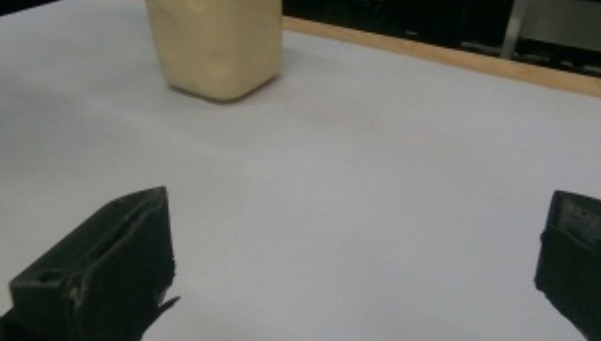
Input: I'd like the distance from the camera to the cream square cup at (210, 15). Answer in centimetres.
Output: 30.5 centimetres
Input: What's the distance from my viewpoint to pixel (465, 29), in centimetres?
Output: 166.9 centimetres
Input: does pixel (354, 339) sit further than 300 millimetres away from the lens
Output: no
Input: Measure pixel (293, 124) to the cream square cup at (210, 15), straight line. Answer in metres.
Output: 0.093 metres
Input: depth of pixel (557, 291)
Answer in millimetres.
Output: 86 millimetres
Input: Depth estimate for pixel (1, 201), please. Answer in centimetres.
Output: 25.6 centimetres
